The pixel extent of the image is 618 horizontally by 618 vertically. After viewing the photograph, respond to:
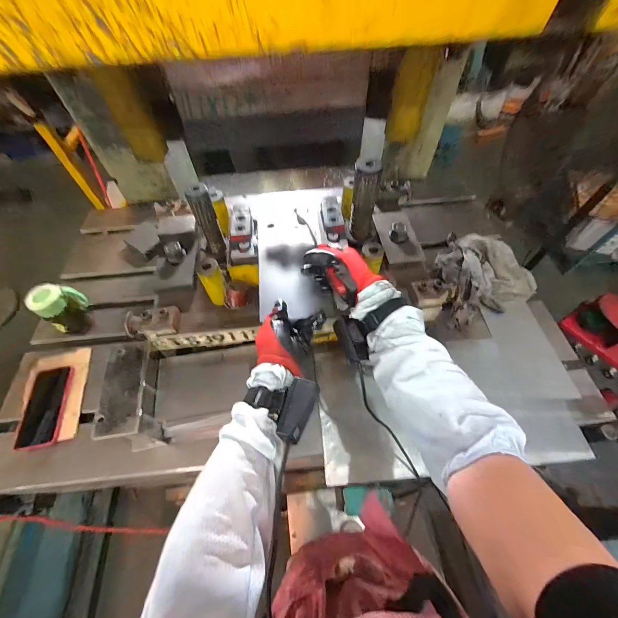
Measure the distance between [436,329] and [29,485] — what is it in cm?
92.2

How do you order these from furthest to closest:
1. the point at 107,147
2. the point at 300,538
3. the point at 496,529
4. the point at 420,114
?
the point at 300,538 > the point at 107,147 > the point at 420,114 > the point at 496,529

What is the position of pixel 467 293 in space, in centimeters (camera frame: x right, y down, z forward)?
(39.5, -3.8, 73.4)

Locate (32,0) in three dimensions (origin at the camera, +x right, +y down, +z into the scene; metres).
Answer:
(-0.100, -0.112, 0.107)

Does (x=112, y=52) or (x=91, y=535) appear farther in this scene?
(x=91, y=535)

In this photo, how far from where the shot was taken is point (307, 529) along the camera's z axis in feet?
3.845

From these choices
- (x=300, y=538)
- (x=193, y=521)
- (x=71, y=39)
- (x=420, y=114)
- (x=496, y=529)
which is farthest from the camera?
(x=300, y=538)

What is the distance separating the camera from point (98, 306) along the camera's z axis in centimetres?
71.2

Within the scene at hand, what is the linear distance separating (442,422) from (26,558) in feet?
4.444

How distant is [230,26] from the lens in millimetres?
118

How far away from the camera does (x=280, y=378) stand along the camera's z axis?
1.204ft

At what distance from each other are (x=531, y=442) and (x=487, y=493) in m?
0.462

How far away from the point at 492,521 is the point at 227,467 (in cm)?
24.1

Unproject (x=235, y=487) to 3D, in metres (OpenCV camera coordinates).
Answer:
(-0.073, 0.178, 0.291)

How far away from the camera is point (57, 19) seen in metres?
0.111

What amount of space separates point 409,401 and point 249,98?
1.275ft

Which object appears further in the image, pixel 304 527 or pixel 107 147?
pixel 304 527

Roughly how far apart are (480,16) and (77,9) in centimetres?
15.8

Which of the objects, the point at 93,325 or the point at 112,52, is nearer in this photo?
the point at 112,52

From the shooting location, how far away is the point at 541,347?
0.672m

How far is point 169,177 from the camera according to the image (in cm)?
92.9

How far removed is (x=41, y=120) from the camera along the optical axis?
883mm

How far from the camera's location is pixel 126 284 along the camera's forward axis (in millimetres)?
742
